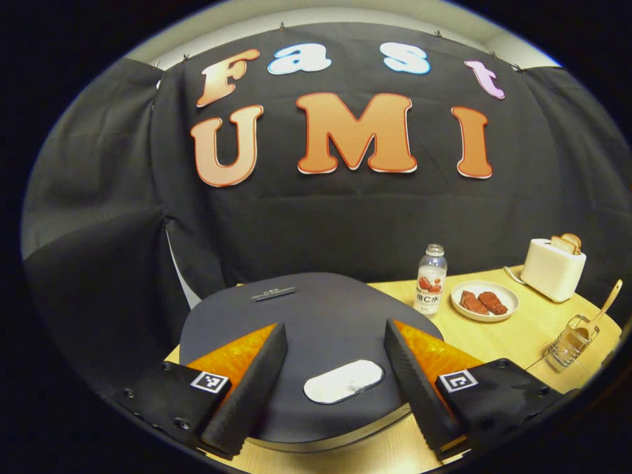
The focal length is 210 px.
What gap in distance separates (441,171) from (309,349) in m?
0.633

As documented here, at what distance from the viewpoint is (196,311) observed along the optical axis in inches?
7.69

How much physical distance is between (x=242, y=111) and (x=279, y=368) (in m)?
0.749

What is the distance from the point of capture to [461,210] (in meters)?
0.550

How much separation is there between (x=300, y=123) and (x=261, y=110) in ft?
0.481

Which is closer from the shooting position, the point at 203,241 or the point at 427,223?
the point at 427,223

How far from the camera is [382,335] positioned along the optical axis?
14.6 centimetres

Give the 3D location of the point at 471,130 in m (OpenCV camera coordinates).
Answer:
(0.502, -0.405, 0.464)

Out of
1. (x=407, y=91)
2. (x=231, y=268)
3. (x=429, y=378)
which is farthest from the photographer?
(x=231, y=268)

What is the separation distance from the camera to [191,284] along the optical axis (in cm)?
82.2

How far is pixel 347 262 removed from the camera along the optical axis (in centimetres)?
65.6

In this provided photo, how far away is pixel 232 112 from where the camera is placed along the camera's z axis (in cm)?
55.5

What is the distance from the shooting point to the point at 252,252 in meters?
0.716

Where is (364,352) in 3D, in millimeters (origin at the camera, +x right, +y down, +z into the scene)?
(34, 96, 130)

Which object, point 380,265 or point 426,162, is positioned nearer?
point 426,162

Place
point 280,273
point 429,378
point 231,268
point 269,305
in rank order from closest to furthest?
point 429,378
point 269,305
point 280,273
point 231,268

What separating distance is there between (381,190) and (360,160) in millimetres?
115

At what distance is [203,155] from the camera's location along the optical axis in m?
0.627

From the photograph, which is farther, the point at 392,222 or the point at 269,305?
the point at 392,222

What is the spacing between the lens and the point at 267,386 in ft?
0.297

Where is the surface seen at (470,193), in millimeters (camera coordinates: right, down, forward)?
(492, -161, 530)

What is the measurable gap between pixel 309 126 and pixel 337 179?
0.658 feet

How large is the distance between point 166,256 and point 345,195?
0.763 meters
